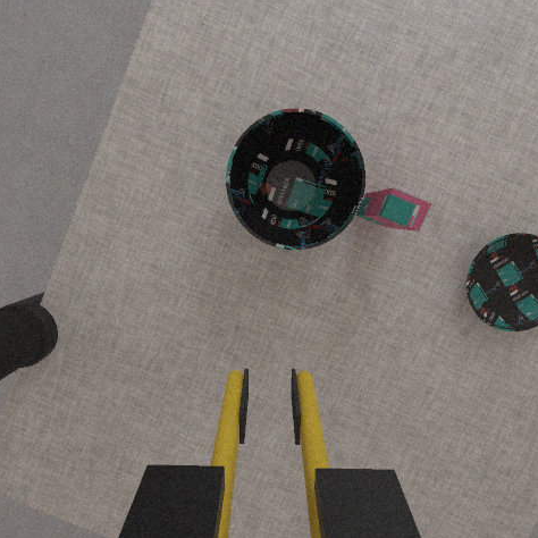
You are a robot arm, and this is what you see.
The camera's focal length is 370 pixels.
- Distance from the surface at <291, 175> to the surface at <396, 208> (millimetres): 155 millimetres
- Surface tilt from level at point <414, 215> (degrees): 0 deg
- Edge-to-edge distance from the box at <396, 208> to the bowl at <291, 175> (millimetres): 18 millimetres
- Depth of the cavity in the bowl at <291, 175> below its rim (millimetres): 77 millimetres
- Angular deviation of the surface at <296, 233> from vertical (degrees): 30 deg
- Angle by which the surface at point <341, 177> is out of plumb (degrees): 32 deg
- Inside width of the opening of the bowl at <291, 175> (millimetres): 150 millimetres
